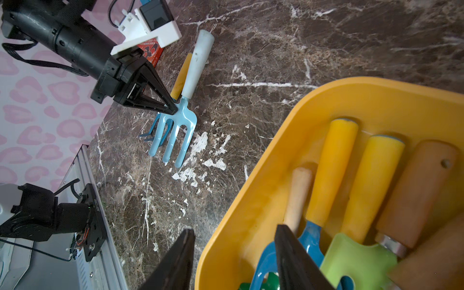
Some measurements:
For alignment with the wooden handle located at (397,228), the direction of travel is right.
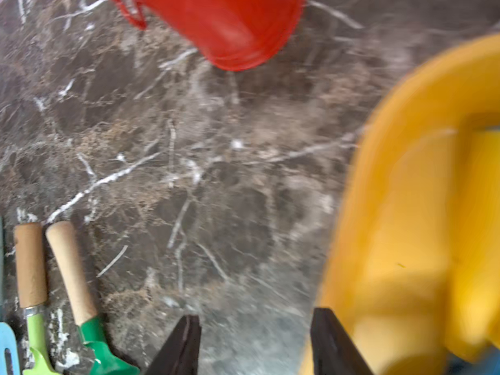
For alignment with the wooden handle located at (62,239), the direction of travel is left.
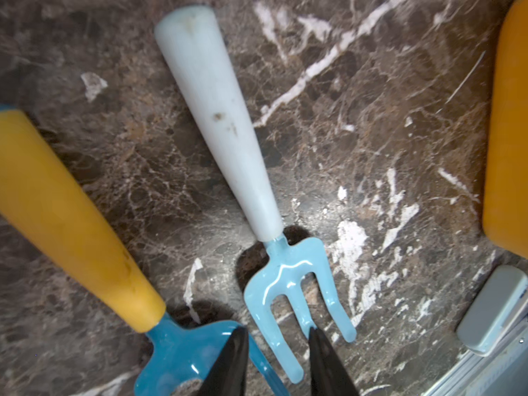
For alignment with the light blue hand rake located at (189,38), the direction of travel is left.
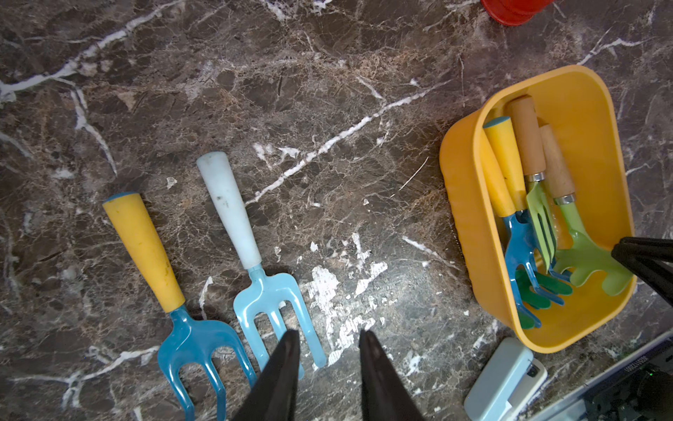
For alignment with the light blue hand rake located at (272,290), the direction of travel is left.
